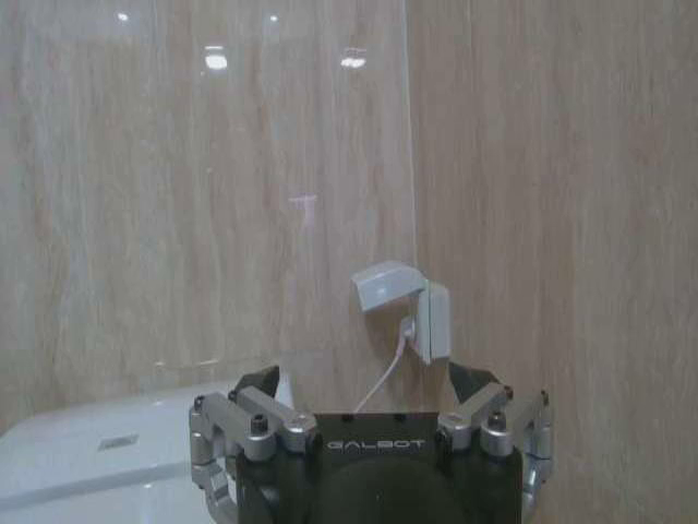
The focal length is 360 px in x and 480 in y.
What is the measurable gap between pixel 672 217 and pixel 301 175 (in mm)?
558

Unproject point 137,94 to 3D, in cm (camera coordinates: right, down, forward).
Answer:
(-39.9, -24.2, 64.3)

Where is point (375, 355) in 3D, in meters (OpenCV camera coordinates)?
(0.045, 0.129, 0.696)

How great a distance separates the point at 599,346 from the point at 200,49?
718 mm

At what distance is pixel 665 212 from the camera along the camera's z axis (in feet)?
0.765

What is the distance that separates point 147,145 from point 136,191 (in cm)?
6.7

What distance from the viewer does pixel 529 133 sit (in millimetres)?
365

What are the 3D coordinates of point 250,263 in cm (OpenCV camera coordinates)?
(-19.4, -0.7, 66.2)

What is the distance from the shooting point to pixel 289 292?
26.44 inches

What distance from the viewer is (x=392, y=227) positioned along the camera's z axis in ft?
2.313

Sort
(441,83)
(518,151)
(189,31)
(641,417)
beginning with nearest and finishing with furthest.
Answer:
1. (641,417)
2. (518,151)
3. (441,83)
4. (189,31)

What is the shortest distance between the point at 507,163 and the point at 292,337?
44.0 centimetres

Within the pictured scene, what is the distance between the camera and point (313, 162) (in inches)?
26.95

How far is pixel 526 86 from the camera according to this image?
368mm

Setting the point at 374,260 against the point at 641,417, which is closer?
the point at 641,417

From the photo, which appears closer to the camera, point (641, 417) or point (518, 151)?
point (641, 417)

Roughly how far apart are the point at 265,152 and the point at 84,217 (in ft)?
1.096

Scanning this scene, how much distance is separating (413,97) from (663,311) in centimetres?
54.4

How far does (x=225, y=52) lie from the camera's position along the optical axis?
0.669 m

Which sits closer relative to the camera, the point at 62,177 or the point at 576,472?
the point at 576,472

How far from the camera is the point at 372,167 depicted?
0.701 metres

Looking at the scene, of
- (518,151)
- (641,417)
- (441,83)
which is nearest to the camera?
(641,417)

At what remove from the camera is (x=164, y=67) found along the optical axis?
0.652m
